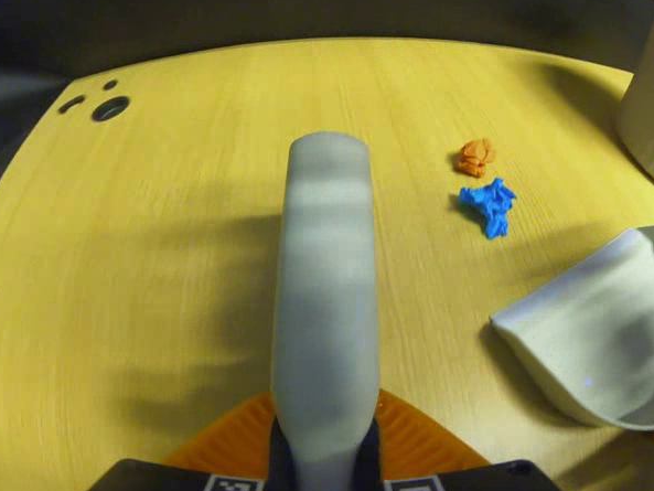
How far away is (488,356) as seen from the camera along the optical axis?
0.201 meters

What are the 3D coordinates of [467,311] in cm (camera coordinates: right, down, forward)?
(9.3, 5.0, 21.8)

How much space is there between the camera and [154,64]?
1.321ft

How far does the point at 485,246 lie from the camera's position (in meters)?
0.244

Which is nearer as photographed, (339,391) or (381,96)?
(339,391)

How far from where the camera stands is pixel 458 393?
189 mm

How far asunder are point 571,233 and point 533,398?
6.25 inches

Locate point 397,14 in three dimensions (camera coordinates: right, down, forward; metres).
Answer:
(0.101, -0.362, 0.385)

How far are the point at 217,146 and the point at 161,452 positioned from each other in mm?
285

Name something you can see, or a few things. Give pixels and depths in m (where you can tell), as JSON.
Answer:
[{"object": "dustpan", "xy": [624, 328]}, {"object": "blue scrap", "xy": [490, 206], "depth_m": 0.245}, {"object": "wooden desktop", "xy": [110, 268], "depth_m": 0.236}, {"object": "small grey broom", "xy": [323, 268], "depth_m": 0.123}]

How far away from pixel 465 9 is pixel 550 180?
32.3cm

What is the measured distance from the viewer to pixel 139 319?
0.215 metres

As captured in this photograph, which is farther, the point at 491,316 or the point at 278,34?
the point at 278,34

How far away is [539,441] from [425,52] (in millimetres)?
502

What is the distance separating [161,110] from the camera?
13.29 inches

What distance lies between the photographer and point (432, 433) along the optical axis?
0.328 ft

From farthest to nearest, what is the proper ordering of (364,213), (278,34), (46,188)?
(278,34) → (46,188) → (364,213)

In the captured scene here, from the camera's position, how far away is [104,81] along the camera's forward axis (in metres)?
0.394
